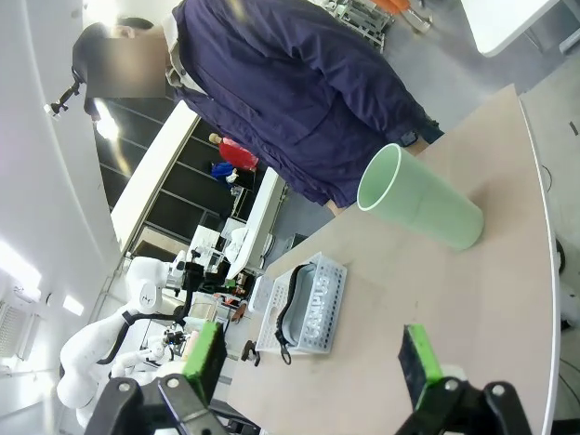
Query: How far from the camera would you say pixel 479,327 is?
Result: 33.7 cm
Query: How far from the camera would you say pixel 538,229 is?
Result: 30.7 cm
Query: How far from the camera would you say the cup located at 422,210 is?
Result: 36.5 cm
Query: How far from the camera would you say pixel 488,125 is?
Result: 45.1 cm
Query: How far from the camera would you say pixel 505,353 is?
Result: 28.5 cm
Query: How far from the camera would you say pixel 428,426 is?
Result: 7.3 cm
